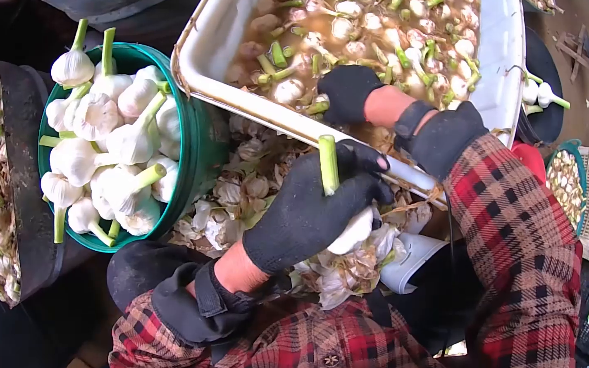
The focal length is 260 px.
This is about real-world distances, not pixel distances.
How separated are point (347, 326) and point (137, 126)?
0.32 metres

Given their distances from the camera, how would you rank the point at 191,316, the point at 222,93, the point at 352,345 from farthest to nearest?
the point at 222,93 > the point at 352,345 > the point at 191,316

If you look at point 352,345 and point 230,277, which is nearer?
point 230,277

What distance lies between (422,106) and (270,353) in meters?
0.31

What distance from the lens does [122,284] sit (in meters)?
0.21

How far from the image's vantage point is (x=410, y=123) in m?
0.25

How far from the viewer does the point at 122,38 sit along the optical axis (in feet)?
1.48

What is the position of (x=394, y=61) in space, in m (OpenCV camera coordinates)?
(0.180, -0.218, 0.392)

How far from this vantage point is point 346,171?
0.679 ft

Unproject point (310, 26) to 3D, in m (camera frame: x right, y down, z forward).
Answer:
(0.031, -0.283, 0.394)

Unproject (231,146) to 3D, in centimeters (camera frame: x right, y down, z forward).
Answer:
(-14.5, -8.7, 57.5)

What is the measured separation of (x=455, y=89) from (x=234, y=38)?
423 mm

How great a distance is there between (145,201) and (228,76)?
243mm

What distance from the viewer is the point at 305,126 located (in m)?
0.28

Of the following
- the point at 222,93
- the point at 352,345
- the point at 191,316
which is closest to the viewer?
the point at 191,316

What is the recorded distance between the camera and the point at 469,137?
0.651ft

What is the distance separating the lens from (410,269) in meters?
0.42

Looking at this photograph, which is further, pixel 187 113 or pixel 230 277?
pixel 187 113

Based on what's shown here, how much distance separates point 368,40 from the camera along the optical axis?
39.3 centimetres

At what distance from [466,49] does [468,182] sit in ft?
1.31

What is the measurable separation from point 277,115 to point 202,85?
0.321 feet

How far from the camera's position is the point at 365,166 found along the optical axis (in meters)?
0.21

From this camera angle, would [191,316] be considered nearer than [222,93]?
Yes
